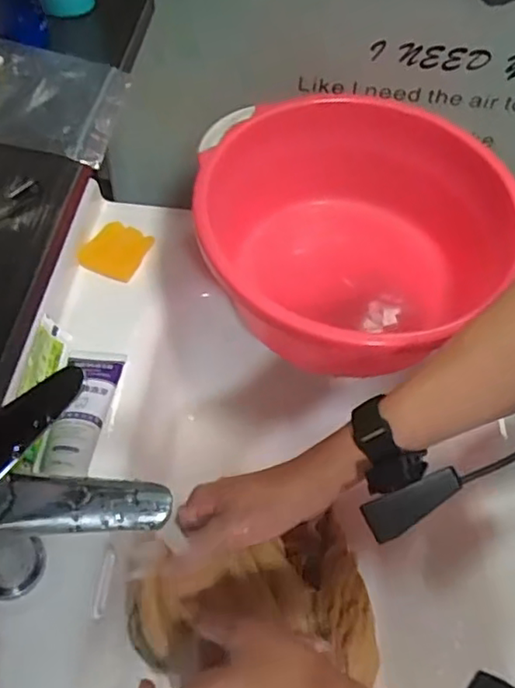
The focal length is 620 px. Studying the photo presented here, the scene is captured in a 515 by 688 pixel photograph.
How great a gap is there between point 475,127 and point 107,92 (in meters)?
0.438

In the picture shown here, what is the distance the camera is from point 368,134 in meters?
0.656

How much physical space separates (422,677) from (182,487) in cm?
29.0

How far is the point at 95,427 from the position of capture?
0.532 metres

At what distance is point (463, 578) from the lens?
0.524 m

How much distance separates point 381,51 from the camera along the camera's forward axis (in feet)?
2.003

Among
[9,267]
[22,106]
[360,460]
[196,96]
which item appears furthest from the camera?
[196,96]

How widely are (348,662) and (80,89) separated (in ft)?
1.584

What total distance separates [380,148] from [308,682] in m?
0.515

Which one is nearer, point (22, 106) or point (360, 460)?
point (22, 106)

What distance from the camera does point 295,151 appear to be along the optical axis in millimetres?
655

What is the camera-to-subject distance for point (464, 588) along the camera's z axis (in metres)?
0.521

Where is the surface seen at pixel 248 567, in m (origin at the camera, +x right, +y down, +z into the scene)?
(-0.007, 0.169, 0.482)

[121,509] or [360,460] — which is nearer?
[121,509]

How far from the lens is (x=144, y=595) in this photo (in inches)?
18.80

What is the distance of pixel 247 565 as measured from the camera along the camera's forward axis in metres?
0.481

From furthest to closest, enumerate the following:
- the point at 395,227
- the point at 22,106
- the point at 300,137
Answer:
the point at 395,227
the point at 300,137
the point at 22,106

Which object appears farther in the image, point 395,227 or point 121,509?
point 395,227

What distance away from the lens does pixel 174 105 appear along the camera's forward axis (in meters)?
0.842

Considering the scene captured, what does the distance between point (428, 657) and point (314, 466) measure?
0.215m

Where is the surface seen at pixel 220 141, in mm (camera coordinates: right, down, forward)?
(-35, -197, 597)

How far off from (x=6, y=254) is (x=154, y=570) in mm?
264

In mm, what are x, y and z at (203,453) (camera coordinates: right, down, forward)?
(-59, 119, 689)
